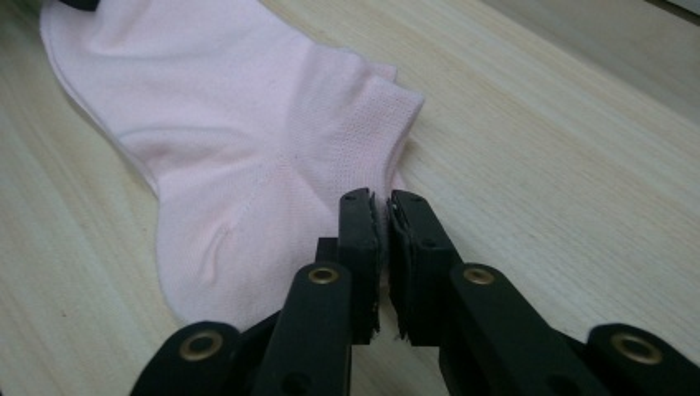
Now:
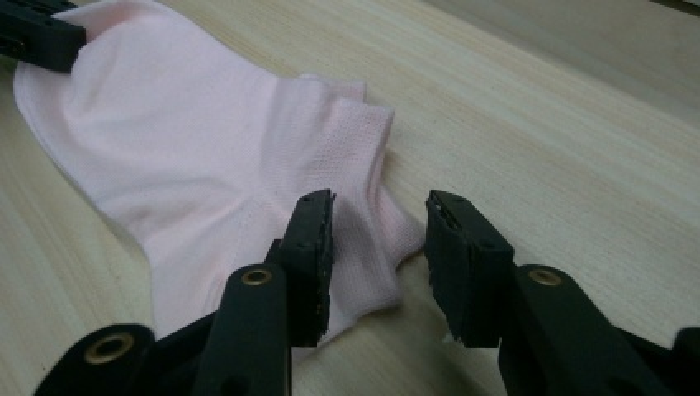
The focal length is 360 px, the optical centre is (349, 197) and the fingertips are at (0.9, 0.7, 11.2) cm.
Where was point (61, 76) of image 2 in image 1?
[86, 14]
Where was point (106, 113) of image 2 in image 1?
[131, 51]
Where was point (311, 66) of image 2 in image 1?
[350, 39]
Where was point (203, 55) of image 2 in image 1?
[239, 9]
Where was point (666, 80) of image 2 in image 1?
[687, 88]
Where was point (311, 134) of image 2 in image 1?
[340, 106]
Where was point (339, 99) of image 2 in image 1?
[373, 77]
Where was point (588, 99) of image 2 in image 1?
[616, 99]
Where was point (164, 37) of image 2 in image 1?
out of view
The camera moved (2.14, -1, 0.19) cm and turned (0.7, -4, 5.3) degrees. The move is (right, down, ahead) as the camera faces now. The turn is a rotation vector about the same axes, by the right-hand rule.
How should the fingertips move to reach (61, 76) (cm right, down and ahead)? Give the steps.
In image 1: (86, 14)
Lens distortion: small
With the camera's turn undone = (86, 14) rotated by (-0.7, 4, -5.3) degrees = (110, 51)
Parallax in x = 110 − 61 = 49 px
Pixels from centre = 110 − 349 = -239 px
Depth = (focal length × move right − pixels from centre × move ahead) / parallax = (360 × 2.14 − (-239) × 0.19) / 49 = (770.4 − (-45.41)) / 49 = 815.81 / 49 = 16.6 cm
Right of the camera = (x − centre x) × depth / focal length = (61 − 349) × 16.6 / 360 = -13.3 cm
Down from the camera = (y − centre y) × depth / focal length = (76 − 197) × 16.6 / 360 = -5.6 cm
From the fingertips = (right, down, depth) − fingertips = (-13.3, -5.6, 16.6) − (0.9, 0.7, 11.2) = (-14.2, -6.3, 5.4) cm
Between the fingers? no
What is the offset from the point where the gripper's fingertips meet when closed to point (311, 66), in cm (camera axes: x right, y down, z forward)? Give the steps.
In image 1: (350, 39)
Lens distortion: small
With the camera's turn undone = (350, 39) rotated by (-0.7, 4, -5.3) degrees = (361, 43)
Parallax in x = 361 − 311 = 50 px
Pixels from centre = 361 − 349 = 12 px
Depth = (focal length × move right − pixels from centre × move ahead) / parallax = (360 × 2.14 − 12 × 0.19) / 50 = (770.4 − 2.28) / 50 = 768.12 / 50 = 15.4 cm
Right of the camera = (x − centre x) × depth / focal length = (311 − 349) × 15.4 / 360 = -1.6 cm
Down from the camera = (y − centre y) × depth / focal length = (66 − 197) × 15.4 / 360 = -5.6 cm
From the fingertips = (right, down, depth) − fingertips = (-1.6, -5.6, 15.4) − (0.9, 0.7, 11.2) = (-2.5, -6.3, 4.2) cm
Between the fingers? no
